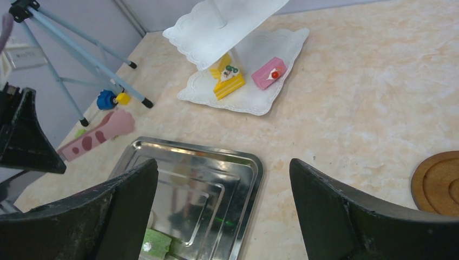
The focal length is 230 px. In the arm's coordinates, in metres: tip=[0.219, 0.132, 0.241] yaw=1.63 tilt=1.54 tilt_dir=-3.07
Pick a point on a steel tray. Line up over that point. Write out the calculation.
Steel tray: at (209, 182)
Going straight down, the gripper lands at: (291, 244)
Gap right in the image ≈ -0.128 m
Gap up in the image ≈ 0.115 m
Image right, in the arm's axes = (cos(yaw), sin(yaw)) = (cos(1.63), sin(1.63)) = (-0.059, 0.998)
Image up, in the arm's axes = (-sin(yaw), cos(yaw)) = (-0.998, -0.059)
Move = gap right × image right + gap up × image up = -0.128 × (-0.059, 0.998) + 0.115 × (-0.998, -0.059) = (-0.107, -0.135) m
Target = tip + move = (0.219, 0.132) + (-0.107, -0.135) = (0.112, -0.003) m
Distance to move = √((-0.107)² + (-0.135)²) = 0.172 m
Lined up before moving (within 0.02 m)? 0.172 ≥ 0.02, so no
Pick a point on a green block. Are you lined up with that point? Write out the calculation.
Green block: at (157, 241)
Going straight down, the gripper lands at: (291, 244)
Gap right in the image ≈ -0.198 m
Gap up in the image ≈ 0.014 m
Image right, in the arm's axes = (cos(yaw), sin(yaw)) = (cos(1.63), sin(1.63)) = (-0.059, 0.998)
Image up, in the arm's axes = (-sin(yaw), cos(yaw)) = (-0.998, -0.059)
Move = gap right × image right + gap up × image up = -0.198 × (-0.059, 0.998) + 0.014 × (-0.998, -0.059) = (-0.002, -0.198) m
Target = tip + move = (0.219, 0.132) + (-0.002, -0.198) = (0.217, -0.066) m
Distance to move = √((-0.002)² + (-0.198)²) = 0.198 m
Lined up (within 0.02 m)? 0.198 ≥ 0.02, so no
